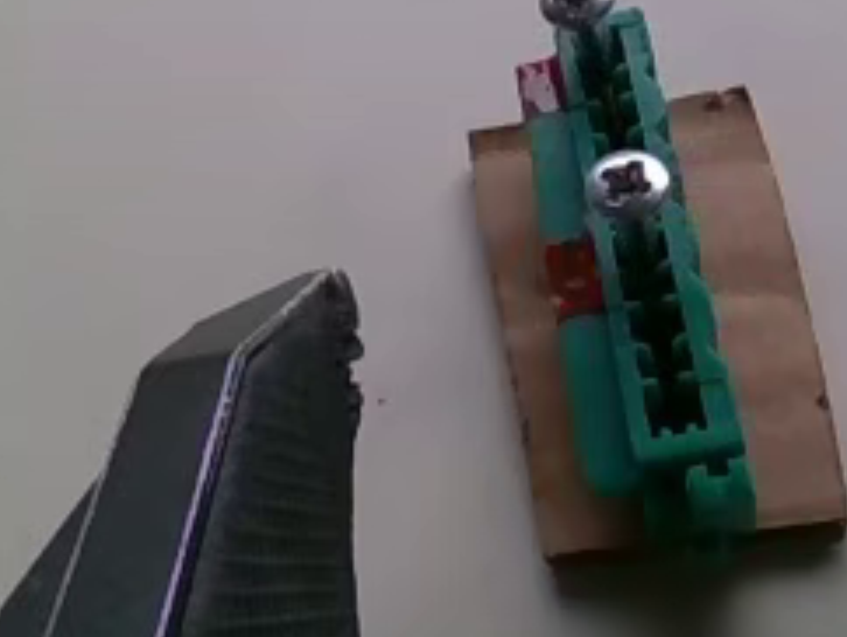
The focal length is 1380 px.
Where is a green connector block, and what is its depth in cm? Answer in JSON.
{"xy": [673, 418], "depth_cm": 10.1}
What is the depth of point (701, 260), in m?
0.115
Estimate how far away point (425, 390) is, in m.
0.115
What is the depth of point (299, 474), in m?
0.093
